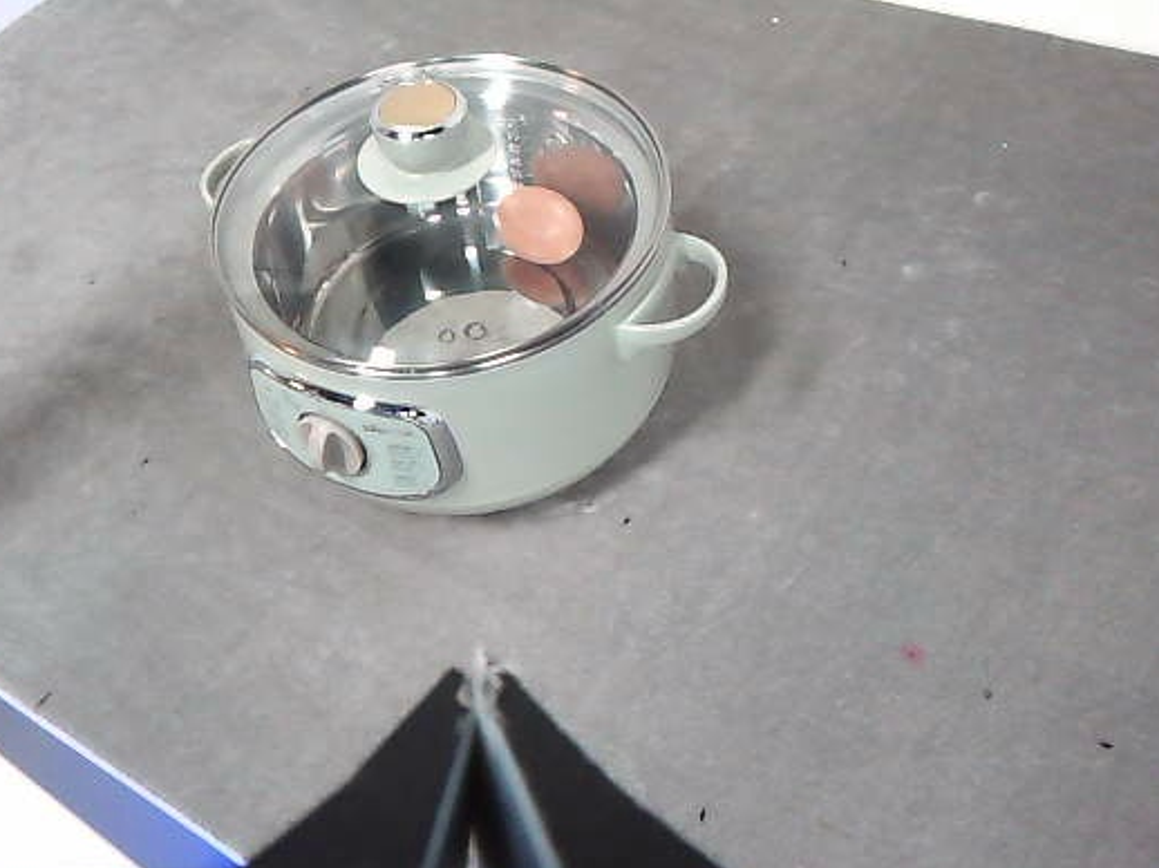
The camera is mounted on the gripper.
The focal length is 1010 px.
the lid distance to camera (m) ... 0.61
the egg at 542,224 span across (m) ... 0.05
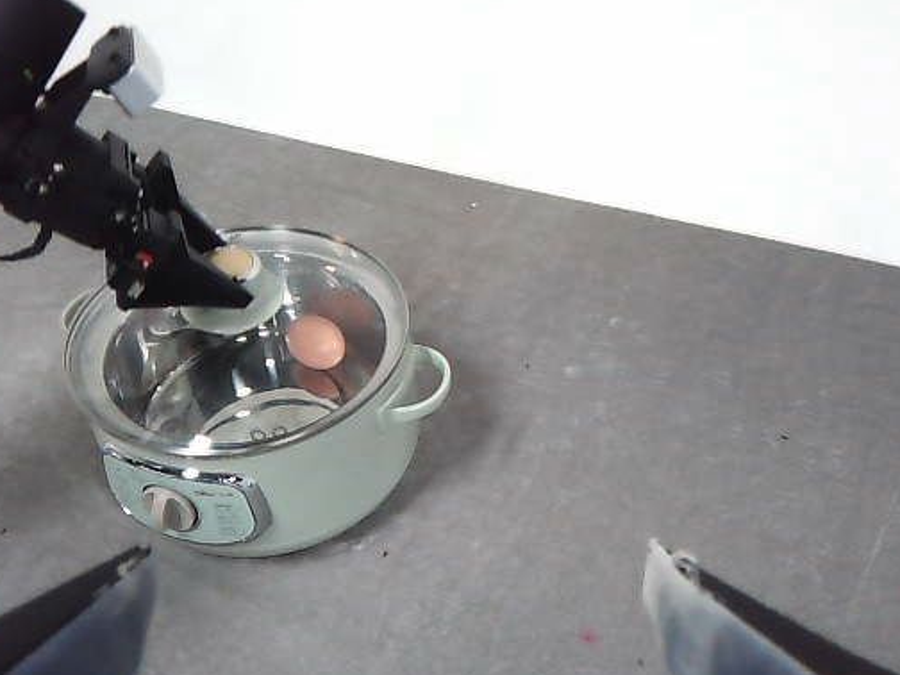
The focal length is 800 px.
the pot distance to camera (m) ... 0.50
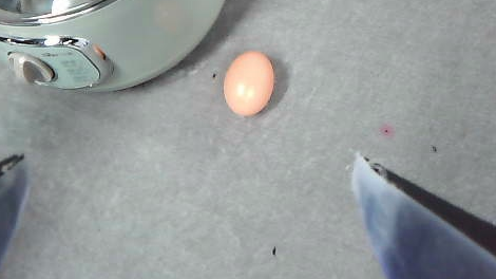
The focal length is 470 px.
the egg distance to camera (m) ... 0.40
